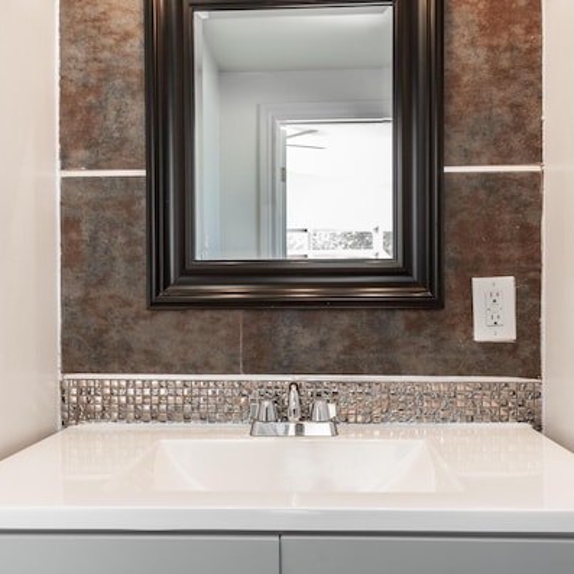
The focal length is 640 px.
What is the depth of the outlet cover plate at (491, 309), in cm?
122.6
